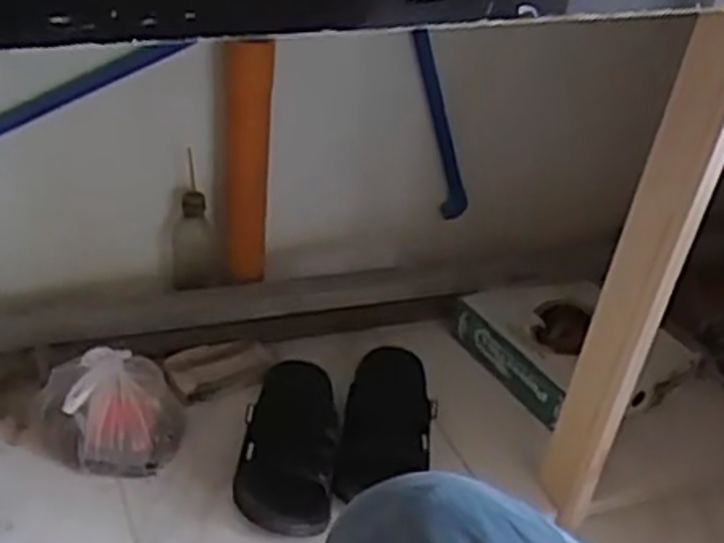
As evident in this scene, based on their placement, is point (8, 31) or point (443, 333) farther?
point (443, 333)

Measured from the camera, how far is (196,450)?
1.02 m

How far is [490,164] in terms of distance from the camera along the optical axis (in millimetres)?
1184

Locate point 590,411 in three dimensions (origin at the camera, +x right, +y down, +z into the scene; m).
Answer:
(0.230, 0.141, 0.945)

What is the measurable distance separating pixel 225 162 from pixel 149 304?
7.69 inches

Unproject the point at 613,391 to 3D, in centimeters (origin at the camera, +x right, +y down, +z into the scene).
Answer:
(24.2, 11.6, 90.4)

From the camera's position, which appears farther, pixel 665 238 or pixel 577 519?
pixel 577 519

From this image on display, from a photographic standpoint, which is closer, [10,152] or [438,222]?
[10,152]

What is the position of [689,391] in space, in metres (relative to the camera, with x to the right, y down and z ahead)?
(0.403, 0.149, 1.166)

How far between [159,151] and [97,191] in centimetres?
9.1

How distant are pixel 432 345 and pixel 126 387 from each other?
41.7cm

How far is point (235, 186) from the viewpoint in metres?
1.13

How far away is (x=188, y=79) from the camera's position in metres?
0.96

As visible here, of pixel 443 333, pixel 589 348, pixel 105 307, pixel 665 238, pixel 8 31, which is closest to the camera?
pixel 8 31

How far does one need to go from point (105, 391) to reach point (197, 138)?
31.0 centimetres

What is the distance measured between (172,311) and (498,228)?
478 mm

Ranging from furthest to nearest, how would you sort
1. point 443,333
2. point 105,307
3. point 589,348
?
point 443,333 → point 105,307 → point 589,348

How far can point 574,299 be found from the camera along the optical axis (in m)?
1.22

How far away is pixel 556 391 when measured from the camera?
3.576 ft

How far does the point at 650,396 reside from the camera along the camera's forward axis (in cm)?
114.5

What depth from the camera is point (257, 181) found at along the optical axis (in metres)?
1.14

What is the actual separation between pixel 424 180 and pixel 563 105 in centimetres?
19.5

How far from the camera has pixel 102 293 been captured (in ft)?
3.65
